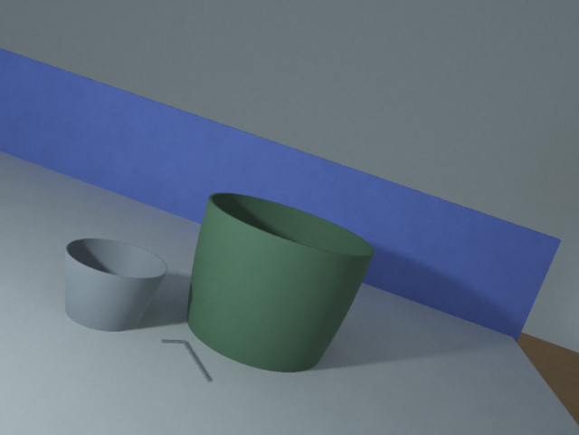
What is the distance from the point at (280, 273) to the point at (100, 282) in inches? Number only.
7.3

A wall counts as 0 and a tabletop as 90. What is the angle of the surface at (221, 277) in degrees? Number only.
6

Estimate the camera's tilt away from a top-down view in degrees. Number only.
80

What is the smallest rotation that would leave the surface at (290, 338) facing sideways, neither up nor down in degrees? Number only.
9

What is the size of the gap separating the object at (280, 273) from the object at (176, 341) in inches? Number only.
0.8

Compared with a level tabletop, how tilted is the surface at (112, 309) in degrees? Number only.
77

